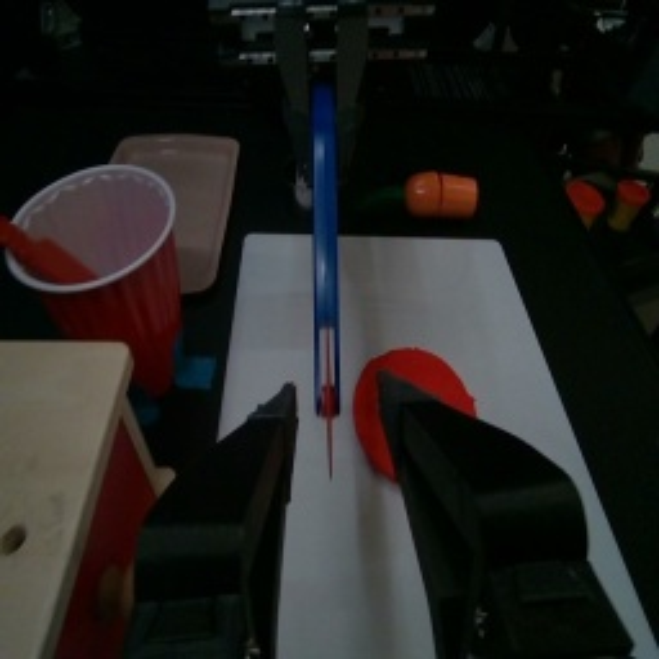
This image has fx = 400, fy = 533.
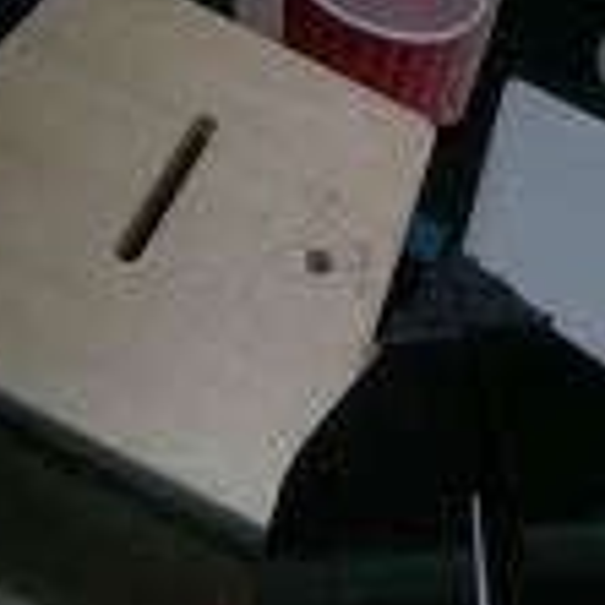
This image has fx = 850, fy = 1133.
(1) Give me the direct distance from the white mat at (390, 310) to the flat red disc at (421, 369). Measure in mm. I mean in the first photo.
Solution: 63 mm
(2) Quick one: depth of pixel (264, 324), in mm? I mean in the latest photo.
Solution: 257 mm
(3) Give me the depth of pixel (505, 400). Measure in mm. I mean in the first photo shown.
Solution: 319 mm
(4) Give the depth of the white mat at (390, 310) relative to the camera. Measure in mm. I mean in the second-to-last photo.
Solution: 367 mm
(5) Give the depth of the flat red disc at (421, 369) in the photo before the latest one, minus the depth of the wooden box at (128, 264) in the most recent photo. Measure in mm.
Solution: 57 mm
